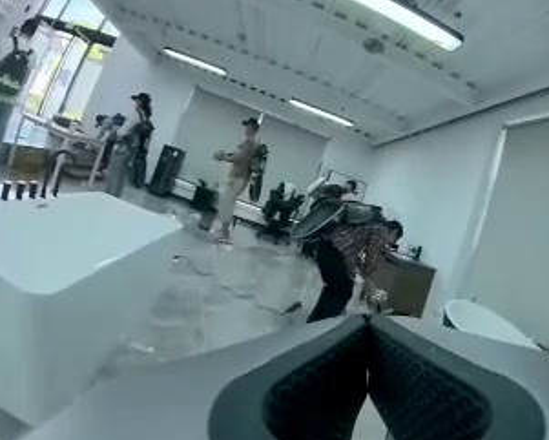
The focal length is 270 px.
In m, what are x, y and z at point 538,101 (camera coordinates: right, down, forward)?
(2.485, -1.132, 1.691)

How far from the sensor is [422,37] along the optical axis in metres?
2.029

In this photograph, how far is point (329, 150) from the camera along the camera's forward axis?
4.872 m

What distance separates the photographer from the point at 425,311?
2795mm

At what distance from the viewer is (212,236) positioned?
14.404 feet

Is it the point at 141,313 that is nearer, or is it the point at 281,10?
the point at 141,313

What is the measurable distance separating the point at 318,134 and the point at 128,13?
389.8 cm

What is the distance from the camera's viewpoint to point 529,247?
5.549 feet

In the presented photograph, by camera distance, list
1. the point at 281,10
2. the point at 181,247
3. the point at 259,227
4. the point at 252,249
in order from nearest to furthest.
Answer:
the point at 281,10
the point at 181,247
the point at 252,249
the point at 259,227

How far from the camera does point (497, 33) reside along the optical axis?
1.461 meters

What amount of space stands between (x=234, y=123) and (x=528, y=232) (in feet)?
15.794

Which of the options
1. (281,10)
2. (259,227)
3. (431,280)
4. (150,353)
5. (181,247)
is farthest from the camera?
(259,227)

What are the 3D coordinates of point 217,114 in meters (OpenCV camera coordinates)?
(-1.095, -1.890, 4.987)

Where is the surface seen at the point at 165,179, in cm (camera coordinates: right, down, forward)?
(-213.0, -73.1, 546.0)

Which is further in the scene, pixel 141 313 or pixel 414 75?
pixel 414 75

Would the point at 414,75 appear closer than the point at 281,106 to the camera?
Yes

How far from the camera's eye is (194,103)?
16.230ft

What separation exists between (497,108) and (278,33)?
2.909 metres

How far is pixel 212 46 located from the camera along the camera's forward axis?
13.738ft

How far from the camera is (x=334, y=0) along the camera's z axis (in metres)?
2.106

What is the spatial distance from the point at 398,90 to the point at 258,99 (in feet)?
8.139

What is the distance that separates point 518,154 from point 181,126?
523.4cm

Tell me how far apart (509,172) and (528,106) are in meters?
0.738
